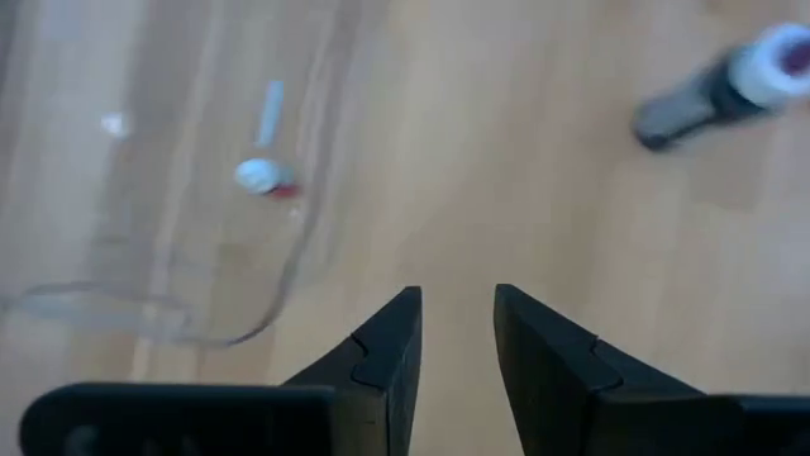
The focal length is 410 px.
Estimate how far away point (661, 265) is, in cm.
27.3
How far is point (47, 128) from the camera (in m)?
0.283
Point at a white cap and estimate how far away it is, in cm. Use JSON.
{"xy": [260, 172], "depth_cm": 23.7}
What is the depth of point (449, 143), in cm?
28.0
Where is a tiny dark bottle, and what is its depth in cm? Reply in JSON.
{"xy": [757, 76], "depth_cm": 16.8}
